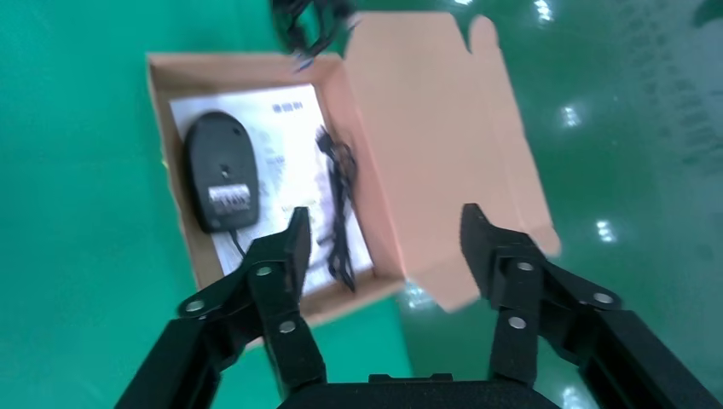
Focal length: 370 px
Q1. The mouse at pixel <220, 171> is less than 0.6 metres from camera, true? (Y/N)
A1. Y

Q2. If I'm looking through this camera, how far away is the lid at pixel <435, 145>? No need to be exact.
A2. about 0.43 metres

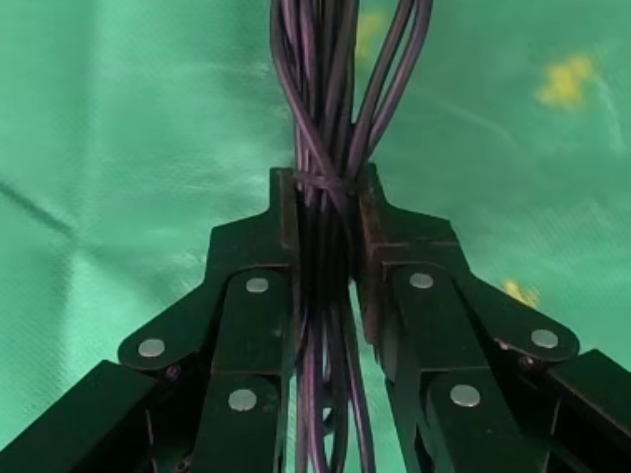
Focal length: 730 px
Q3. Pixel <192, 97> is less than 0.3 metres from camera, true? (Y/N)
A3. Y

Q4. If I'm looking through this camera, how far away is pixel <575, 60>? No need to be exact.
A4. about 0.19 metres

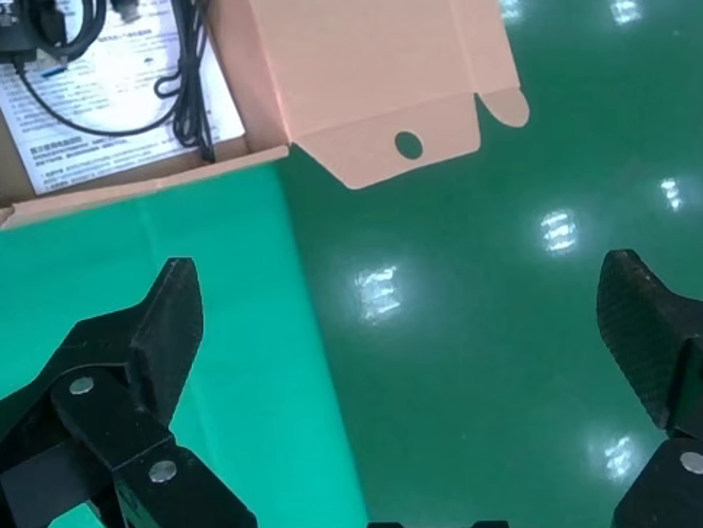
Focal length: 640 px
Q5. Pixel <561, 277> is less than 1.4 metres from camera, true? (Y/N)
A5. Y

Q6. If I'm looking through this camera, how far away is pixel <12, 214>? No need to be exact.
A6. about 0.34 metres

